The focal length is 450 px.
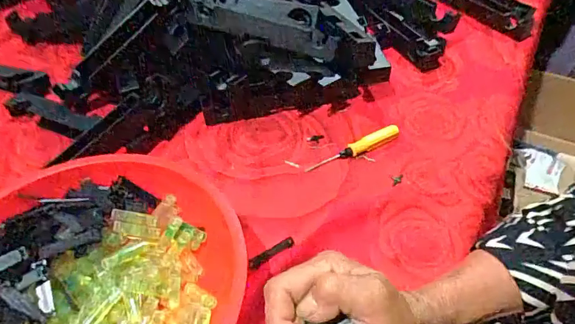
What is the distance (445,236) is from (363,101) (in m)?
0.22

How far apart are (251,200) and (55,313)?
0.20 metres

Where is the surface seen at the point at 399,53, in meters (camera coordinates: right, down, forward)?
(0.163, -0.158, 0.650)

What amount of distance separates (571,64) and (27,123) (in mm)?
1193

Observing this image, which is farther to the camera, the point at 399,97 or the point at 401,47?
the point at 401,47

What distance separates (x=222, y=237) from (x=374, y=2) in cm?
46.1

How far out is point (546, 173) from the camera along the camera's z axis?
87.7 centimetres

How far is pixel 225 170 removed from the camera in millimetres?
487

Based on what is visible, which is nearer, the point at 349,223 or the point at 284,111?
the point at 349,223

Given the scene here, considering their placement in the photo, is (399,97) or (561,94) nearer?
(399,97)

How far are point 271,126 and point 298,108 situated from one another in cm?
4.3

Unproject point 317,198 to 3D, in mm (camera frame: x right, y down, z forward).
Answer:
(31, 37, 460)

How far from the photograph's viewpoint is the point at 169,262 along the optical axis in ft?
1.28

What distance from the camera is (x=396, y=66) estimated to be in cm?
64.0

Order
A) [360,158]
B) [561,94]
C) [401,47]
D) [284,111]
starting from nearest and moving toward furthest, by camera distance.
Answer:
1. [360,158]
2. [284,111]
3. [401,47]
4. [561,94]

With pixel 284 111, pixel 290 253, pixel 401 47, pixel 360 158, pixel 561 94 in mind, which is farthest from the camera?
pixel 561 94

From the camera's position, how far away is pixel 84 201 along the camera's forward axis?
1.297ft

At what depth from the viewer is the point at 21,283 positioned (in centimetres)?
34.1

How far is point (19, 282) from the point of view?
0.34 meters

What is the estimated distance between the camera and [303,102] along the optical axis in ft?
1.81

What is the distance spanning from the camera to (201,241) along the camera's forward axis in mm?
386

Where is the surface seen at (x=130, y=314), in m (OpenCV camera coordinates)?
(-0.125, 0.121, 0.355)

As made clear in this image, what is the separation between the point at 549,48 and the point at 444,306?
3.377ft
